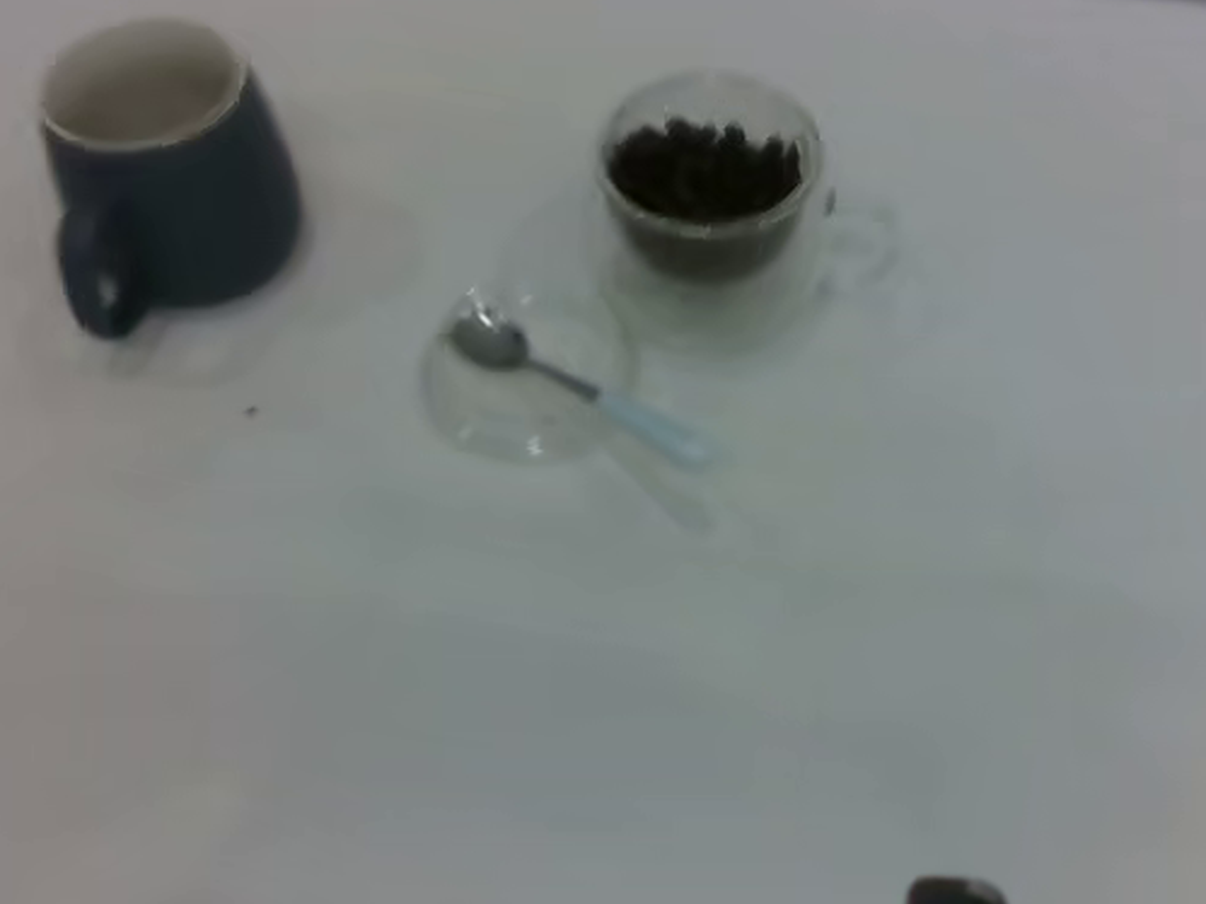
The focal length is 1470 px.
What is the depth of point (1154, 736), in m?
0.51
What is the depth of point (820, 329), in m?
0.61
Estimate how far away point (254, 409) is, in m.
0.59
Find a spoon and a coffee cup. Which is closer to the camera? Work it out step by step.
Spoon: pixel (486, 334), depth: about 60.3 cm
Coffee cup: pixel (167, 155), depth: about 54.3 cm
Compare the depths: 54.3 < 60.3
Closer: coffee cup
